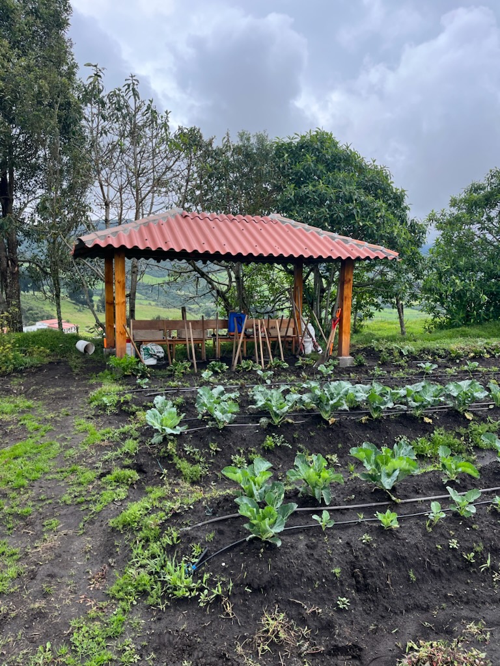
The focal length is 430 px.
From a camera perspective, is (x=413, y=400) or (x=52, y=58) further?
(x=52, y=58)

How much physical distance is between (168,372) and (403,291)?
8.17 metres

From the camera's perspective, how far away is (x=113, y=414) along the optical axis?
238 inches

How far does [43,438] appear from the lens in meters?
5.40

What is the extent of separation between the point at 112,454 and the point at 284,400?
210cm

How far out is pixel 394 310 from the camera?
1467 cm

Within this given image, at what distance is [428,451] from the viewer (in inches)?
191

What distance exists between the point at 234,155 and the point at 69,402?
9.69m

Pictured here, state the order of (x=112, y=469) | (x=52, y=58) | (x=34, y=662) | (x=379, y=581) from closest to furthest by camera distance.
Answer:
(x=34, y=662) < (x=379, y=581) < (x=112, y=469) < (x=52, y=58)

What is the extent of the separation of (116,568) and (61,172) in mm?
11956

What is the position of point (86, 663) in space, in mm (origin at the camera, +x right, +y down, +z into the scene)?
(-896, 1819, 2352)

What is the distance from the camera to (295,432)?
17.0ft

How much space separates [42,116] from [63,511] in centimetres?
1103

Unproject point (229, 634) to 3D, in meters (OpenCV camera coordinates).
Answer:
(-0.12, 1.75, 2.48)

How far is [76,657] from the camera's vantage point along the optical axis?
7.90 ft

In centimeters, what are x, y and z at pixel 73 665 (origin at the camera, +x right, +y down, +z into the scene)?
(-97, 183, 236)

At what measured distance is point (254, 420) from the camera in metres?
5.50

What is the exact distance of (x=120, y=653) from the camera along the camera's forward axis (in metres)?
2.42

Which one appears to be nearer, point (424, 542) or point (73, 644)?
point (73, 644)

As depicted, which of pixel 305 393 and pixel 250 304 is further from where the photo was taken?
pixel 250 304

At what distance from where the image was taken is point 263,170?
44.4 ft

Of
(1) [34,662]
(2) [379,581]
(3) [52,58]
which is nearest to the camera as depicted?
(1) [34,662]

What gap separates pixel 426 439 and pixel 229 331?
19.8 feet
